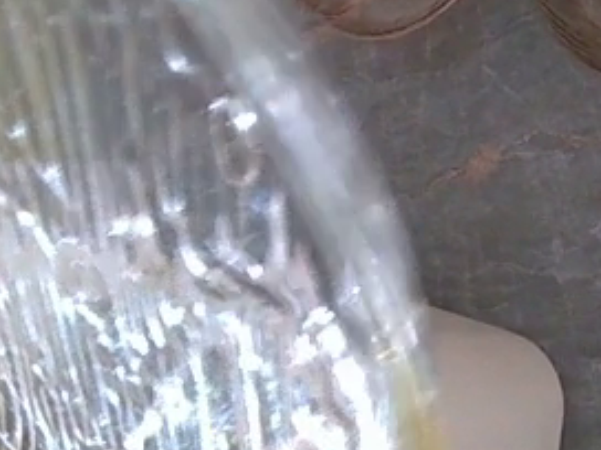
(1) closer one? pixel [538, 279] / the plate @ [76, 228]
Solution: plate @ [76, 228]
(2) Along the viewing direction, how far away is pixel [509, 204], in metres?
Solution: 0.366
(3) camera to pixel [473, 71] distance pls
Answer in metres.
Solution: 0.383
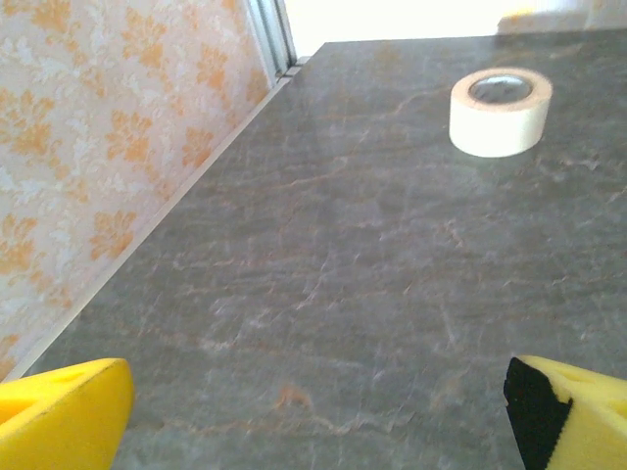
(4) closer one? pixel [171, 166] / the tape roll @ [501, 111]
Solution: tape roll @ [501, 111]
(5) Along the viewing direction, how far away is pixel [81, 406], in metres?
Solution: 0.078
(6) camera to pixel [352, 240] distance pls
Answer in metres.
Solution: 0.259
